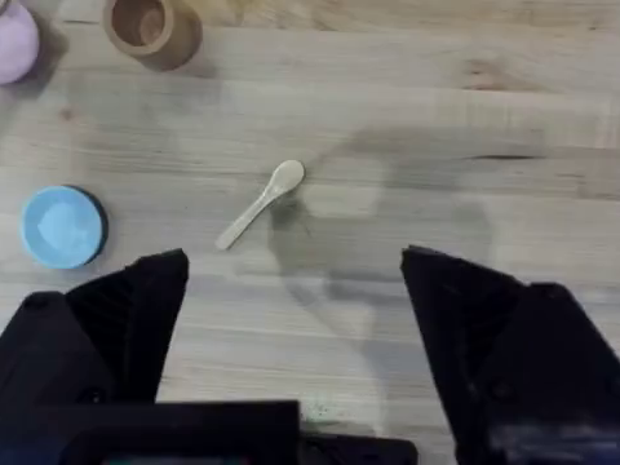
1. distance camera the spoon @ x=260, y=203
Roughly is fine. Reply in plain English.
17 in from the camera.
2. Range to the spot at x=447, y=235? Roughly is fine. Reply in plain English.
Somewhere near 17 in.
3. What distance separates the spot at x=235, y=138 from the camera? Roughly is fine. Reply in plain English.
It's roughly 17 in from the lens.
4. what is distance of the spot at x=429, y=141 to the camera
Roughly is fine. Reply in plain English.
Roughly 17 in.
